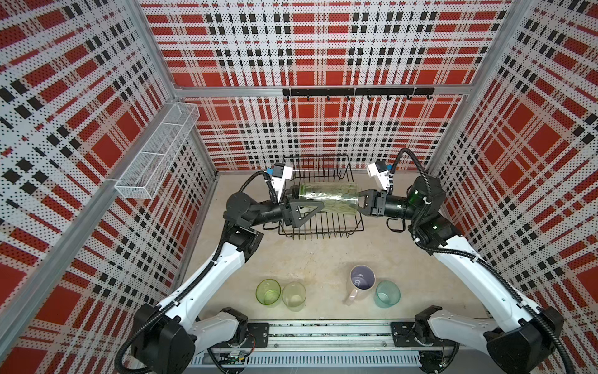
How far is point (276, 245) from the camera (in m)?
0.966
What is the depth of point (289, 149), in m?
1.191
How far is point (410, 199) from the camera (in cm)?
53.8
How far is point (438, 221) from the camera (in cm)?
55.2
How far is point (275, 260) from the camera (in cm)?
91.9
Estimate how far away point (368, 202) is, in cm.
57.6
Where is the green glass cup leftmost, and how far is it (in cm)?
(268, 291), 83.1 cm
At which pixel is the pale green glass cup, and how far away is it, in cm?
(294, 290), 73.9 cm
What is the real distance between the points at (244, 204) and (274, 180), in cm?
9.7
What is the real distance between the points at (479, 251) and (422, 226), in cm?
58.8
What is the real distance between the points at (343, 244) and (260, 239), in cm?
46.9
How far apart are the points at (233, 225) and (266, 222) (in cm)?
8.3
